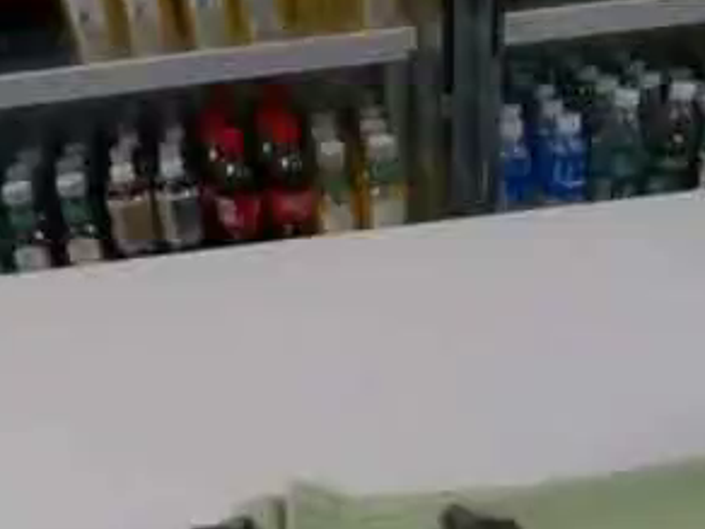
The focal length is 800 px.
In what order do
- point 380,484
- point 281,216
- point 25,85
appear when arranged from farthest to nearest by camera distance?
point 281,216, point 25,85, point 380,484

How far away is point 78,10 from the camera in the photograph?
994 millimetres

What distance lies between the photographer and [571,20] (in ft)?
3.556

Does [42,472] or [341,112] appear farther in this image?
[341,112]

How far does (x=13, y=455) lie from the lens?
0.264m

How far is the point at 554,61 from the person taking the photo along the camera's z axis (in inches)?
52.31

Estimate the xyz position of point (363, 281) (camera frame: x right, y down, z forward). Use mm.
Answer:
(4, 8, 355)

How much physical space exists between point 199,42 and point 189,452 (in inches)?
33.82

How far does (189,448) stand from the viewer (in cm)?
26.4

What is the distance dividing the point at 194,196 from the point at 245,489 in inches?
34.96

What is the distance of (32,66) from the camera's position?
0.994 metres

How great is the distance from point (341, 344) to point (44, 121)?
106.3 centimetres

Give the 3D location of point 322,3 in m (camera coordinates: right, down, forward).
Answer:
(-0.041, -0.329, 1.052)

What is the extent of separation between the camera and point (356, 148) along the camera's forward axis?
3.879 ft

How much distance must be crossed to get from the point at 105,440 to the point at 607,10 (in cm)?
99.0

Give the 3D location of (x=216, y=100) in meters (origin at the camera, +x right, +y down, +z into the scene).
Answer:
(-0.208, -0.244, 1.218)

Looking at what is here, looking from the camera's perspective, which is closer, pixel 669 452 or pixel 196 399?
pixel 669 452

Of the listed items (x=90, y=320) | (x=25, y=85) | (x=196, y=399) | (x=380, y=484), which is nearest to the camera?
(x=380, y=484)

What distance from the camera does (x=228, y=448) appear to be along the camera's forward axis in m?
0.263

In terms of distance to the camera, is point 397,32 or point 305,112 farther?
point 305,112

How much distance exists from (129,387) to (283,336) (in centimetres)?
6.4

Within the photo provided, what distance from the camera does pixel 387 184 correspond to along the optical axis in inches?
45.04

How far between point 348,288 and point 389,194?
2.661ft
